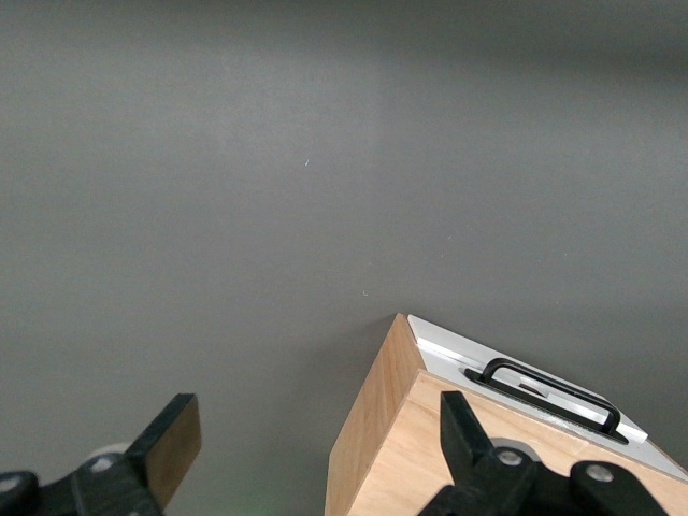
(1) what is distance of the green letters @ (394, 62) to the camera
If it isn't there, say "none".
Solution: none
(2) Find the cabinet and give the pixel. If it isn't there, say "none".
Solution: (430, 473)
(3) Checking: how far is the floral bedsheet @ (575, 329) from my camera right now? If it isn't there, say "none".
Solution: none
